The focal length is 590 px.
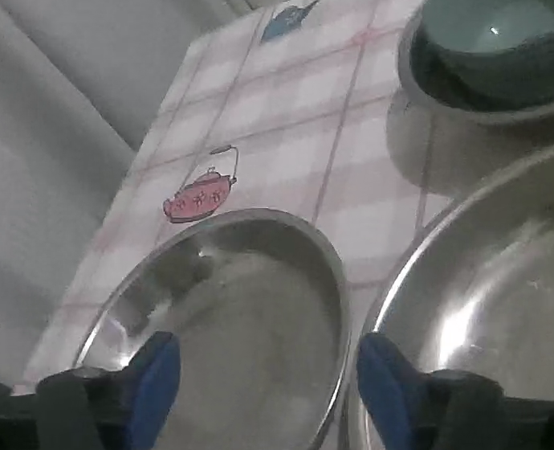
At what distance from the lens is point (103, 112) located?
152.8cm

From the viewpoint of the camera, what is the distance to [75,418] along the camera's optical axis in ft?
0.259

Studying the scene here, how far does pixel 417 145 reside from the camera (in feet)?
1.178

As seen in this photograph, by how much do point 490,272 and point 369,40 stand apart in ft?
0.869

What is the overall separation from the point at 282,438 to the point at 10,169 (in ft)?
3.879

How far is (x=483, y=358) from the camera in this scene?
244 millimetres

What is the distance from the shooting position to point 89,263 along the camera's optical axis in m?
0.514

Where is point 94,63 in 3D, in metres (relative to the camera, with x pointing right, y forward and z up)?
(-0.485, 1.505, 0.428)

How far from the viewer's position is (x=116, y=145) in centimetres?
150.6

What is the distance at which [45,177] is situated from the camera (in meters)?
1.414

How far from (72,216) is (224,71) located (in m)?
0.914

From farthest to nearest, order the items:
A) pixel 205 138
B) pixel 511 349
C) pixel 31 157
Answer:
pixel 31 157
pixel 205 138
pixel 511 349

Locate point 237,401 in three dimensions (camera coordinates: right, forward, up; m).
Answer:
(-0.021, 0.316, -0.096)

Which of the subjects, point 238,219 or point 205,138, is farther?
point 205,138

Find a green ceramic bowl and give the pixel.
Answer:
(515,37)

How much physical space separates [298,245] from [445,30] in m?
0.148

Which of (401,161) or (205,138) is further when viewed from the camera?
(205,138)

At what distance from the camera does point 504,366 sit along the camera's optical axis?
237 millimetres
